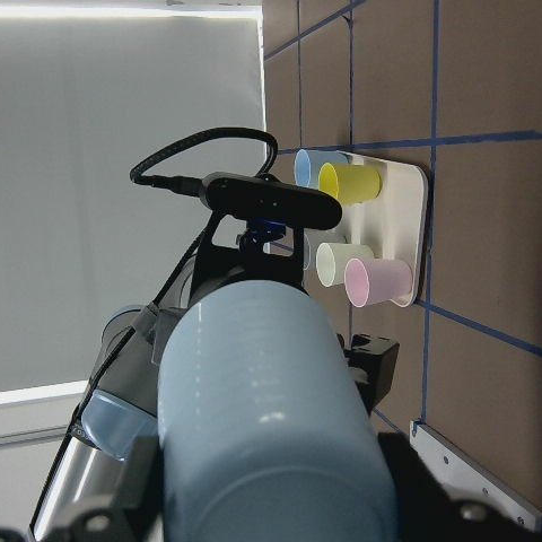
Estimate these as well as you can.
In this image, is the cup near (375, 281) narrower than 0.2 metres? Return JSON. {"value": true}
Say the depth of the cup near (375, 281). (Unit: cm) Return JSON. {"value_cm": 78.9}
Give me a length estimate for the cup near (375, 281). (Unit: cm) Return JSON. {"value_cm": 10.3}
